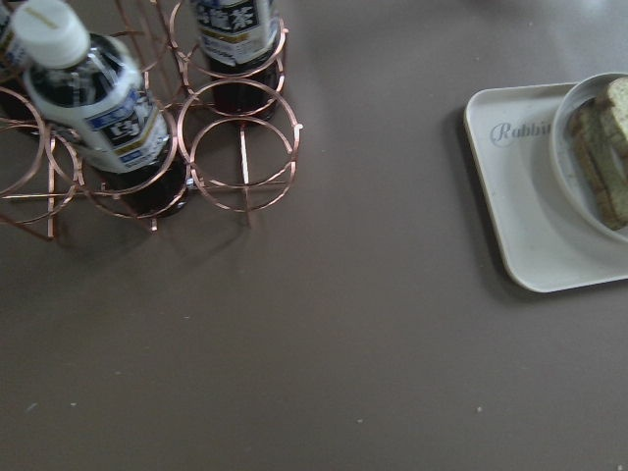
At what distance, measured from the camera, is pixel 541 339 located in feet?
1.448

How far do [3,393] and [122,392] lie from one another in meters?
0.095

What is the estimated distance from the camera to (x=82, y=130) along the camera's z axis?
26.8 cm

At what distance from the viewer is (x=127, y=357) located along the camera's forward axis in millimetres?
393

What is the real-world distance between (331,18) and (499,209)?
27.4 cm

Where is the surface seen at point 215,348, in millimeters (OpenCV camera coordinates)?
(-87, 98, 403)

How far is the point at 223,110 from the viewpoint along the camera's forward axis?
427 millimetres

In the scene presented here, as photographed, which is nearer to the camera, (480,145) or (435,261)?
(435,261)

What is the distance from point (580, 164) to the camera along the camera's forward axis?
0.491 m

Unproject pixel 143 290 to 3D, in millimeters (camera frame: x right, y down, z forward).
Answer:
(-152, 47, 407)

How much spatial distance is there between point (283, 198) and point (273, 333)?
0.128 meters

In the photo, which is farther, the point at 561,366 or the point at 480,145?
the point at 480,145

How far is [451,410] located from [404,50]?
1.225 feet

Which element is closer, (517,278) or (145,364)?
(145,364)

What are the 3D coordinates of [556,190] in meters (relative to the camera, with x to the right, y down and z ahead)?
(0.257, -0.050, 0.484)

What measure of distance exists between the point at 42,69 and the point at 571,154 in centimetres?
49.3

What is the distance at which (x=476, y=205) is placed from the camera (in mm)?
467

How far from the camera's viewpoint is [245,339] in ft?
1.340

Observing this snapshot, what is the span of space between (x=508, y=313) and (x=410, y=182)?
160mm

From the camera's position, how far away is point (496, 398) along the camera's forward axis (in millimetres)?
423

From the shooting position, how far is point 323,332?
0.418m
